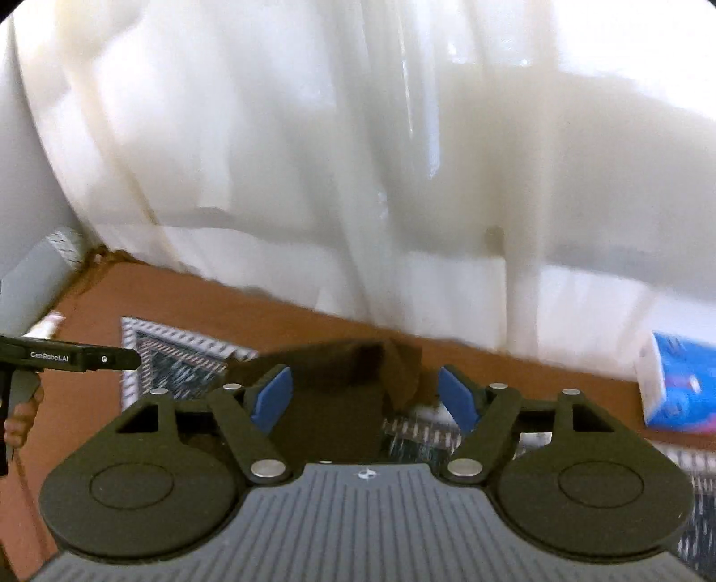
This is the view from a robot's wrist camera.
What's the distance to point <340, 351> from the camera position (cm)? Somewhere near 31.3 centimeters.
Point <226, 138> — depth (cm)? The camera is 34.2 centimeters from point <226, 138>.
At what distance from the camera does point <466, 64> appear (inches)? Maybe 8.0 inches.
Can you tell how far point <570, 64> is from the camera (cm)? Its depth is about 16.5 centimeters.
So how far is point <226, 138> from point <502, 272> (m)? Estimated: 0.341 meters.
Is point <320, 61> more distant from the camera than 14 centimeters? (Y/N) Y.
